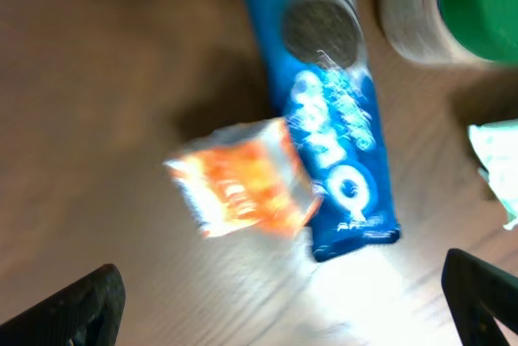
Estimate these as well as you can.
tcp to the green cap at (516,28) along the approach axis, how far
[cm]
6.2 centimetres
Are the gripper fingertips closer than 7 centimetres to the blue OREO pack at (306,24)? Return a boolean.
false
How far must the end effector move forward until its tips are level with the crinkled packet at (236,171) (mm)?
84 millimetres
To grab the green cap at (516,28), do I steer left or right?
right
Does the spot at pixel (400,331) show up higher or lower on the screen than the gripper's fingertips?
lower
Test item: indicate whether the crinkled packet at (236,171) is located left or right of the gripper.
left
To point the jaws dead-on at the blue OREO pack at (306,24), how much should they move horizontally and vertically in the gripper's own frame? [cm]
right by 1.7 centimetres, then up by 7.1 centimetres
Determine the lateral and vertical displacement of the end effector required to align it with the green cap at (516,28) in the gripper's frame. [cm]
right by 9.4 centimetres, then up by 7.0 centimetres
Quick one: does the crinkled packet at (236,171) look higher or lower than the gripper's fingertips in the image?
higher
